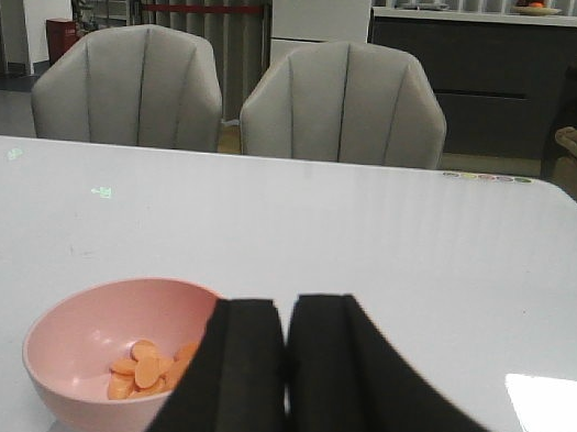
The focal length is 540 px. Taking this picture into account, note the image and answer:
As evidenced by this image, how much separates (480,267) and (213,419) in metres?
0.56

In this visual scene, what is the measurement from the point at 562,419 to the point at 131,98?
4.133ft

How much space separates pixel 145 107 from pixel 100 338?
109.3 cm

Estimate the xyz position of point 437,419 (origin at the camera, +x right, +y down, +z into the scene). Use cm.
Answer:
(2.1, 2.8, 7.9)

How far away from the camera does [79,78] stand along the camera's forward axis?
135.0 centimetres

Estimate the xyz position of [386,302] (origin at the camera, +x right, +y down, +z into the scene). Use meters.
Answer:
(0.092, 0.081, 0.518)

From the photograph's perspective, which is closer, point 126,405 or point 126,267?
point 126,405

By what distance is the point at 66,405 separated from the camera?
1.002 feet

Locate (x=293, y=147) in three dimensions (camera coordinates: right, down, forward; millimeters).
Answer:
(14, -169, 1335)

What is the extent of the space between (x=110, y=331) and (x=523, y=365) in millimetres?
325

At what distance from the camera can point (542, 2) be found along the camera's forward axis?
121.30 inches

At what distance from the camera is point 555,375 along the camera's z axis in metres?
0.44

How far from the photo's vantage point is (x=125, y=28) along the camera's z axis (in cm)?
139.9

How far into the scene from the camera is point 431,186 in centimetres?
83.0

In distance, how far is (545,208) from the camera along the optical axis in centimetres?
77.4

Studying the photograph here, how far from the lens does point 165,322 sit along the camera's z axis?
16.63 inches

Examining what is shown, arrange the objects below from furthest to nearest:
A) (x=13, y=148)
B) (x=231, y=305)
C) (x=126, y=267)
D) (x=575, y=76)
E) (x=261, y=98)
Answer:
(x=575, y=76)
(x=261, y=98)
(x=13, y=148)
(x=126, y=267)
(x=231, y=305)

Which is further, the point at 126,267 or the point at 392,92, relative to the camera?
the point at 392,92

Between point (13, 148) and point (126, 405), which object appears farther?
point (13, 148)

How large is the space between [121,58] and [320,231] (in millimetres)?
965

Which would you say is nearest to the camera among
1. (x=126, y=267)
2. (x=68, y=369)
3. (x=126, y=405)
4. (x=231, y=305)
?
(x=231, y=305)

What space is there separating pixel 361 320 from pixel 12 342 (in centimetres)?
40.4

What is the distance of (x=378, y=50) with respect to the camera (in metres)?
1.32
